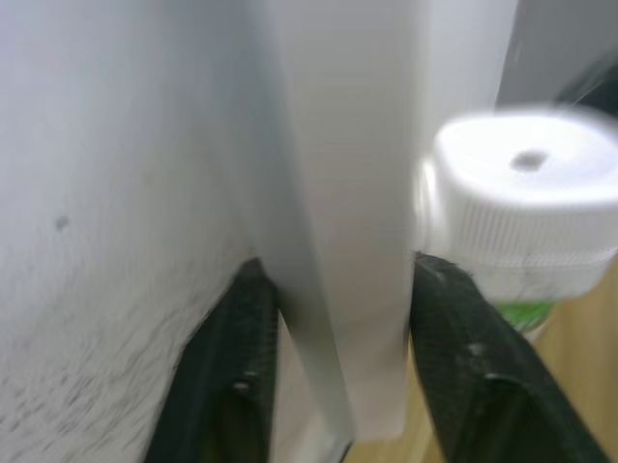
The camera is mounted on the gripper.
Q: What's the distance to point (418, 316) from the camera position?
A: Around 7.7 cm
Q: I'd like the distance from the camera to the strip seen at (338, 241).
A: Around 6.5 cm
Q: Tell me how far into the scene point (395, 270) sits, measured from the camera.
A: Around 6.9 cm
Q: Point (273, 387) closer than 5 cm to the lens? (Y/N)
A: N
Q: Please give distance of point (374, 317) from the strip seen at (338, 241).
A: Around 2.1 cm
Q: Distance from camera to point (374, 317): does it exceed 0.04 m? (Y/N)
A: Y
